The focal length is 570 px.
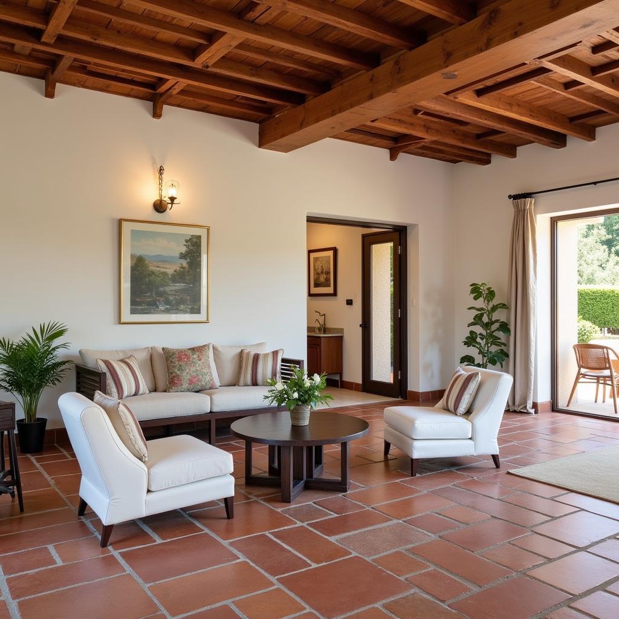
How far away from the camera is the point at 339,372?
29.3ft

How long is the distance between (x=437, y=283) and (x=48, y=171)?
16.4ft

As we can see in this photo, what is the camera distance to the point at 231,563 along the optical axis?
282 centimetres

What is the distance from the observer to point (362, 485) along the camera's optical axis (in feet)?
13.4

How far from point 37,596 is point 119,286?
11.2 feet

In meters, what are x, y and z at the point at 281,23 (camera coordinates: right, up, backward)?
(-0.21, 2.10, -4.21)

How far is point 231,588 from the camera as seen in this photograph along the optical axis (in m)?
2.57

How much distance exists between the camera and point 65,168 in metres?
5.26

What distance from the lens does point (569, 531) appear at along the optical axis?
325 cm

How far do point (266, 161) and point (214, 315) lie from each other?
1.82m

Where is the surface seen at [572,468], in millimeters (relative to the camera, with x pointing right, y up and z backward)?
(2056, -1242, -4488)

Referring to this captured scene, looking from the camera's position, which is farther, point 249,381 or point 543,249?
point 543,249

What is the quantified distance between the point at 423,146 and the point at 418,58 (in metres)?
3.03

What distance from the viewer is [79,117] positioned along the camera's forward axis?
533 centimetres

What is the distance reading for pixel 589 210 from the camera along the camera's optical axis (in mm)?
6617

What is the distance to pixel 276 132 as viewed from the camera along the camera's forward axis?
19.5ft

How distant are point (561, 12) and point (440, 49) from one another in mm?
934

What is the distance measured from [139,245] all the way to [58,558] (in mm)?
3333

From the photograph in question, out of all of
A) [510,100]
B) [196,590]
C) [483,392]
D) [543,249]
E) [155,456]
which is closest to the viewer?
[196,590]

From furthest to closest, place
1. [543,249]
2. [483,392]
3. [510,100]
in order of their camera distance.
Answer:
[543,249] → [510,100] → [483,392]

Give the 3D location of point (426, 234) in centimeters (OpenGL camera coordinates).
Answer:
(158, 101, -776)

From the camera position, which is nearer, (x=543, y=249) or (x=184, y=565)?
(x=184, y=565)

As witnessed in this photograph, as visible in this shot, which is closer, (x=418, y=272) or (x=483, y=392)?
(x=483, y=392)
